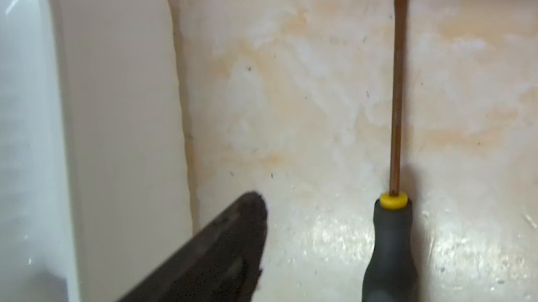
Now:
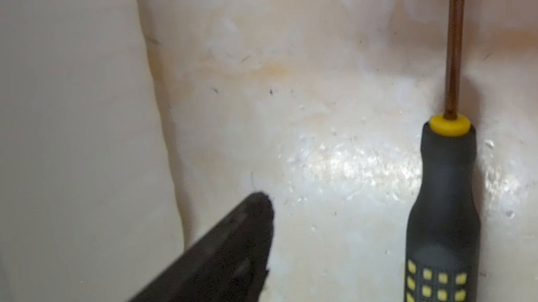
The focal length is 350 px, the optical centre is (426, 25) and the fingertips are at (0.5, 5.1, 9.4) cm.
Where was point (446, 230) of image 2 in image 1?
[389, 279]
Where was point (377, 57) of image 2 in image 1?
[346, 150]
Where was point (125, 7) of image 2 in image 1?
[174, 114]
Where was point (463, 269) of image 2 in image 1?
out of view
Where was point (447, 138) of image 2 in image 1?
[390, 210]
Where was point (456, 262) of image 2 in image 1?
out of view
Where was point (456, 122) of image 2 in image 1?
[397, 198]
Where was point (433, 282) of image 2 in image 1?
out of view
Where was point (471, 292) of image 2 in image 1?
out of view
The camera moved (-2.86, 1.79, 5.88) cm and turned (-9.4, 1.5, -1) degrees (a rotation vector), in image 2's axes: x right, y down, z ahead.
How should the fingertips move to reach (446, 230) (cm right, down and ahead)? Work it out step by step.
Same point in image 1: (389, 279)
Lens distortion: small
Corrected for the turn = (389, 279) rotated by (9.4, -1.5, 1) degrees = (380, 200)
Shift in x = 380 − 446 = -66 px
Pixels from centre = 380 − 426 = -46 px
Depth = (focal length × move right − pixels from centre × move ahead) / shift = (350 × (-2.86) − (-46) × 5.88) / (-66) = (-1001 − (-270.48)) / (-66) = -730.52 / (-66) = 11.1 cm
Right of the camera ≈ 0.6 cm
Down from the camera ≈ 6.1 cm
Offset = (right, down, depth) − fingertips = (0.6, 6.1, 11.1) − (0.5, 5.1, 9.4) = (0.1, 1.0, 1.7) cm
Is that point where the fingertips would close? maybe
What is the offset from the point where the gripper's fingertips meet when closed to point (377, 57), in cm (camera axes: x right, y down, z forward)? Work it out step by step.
Same point in image 1: (346, 150)
Lens distortion: small
Corrected for the turn = (346, 150) rotated by (9.4, -1.5, 1) degrees = (338, 87)
Shift in x = 338 − 377 = -39 px
Pixels from centre = 338 − 426 = -88 px
Depth = (focal length × move right − pixels from centre × move ahead) / shift = (350 × (-2.86) − (-88) × 5.88) / (-39) = (-1001 − (-517.44)) / (-39) = -483.56 / (-39) = 12.4 cm
Right of the camera = (x − centre x) × depth / focal length = (377 − 426) × 12.4 / 350 = -1.7 cm
Down from the camera = (y − centre y) × depth / focal length = (57 − 25) × 12.4 / 350 = 1.1 cm
Offset = (right, down, depth) − fingertips = (-1.7, 1.1, 12.4) − (0.5, 5.1, 9.4) = (-2.2, -4.0, 3.0) cm
Is that point where the fingertips would close? no
